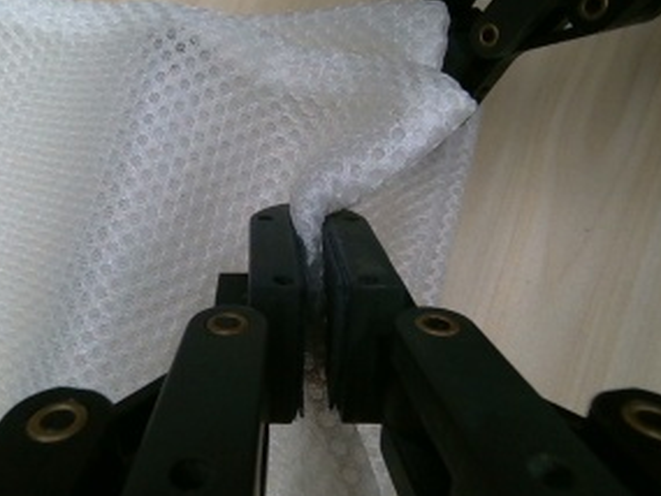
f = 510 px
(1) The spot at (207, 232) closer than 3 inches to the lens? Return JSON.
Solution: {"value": false}
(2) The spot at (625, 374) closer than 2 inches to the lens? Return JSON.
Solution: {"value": false}
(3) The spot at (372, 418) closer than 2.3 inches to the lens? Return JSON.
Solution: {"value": false}
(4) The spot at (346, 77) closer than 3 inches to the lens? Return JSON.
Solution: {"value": false}
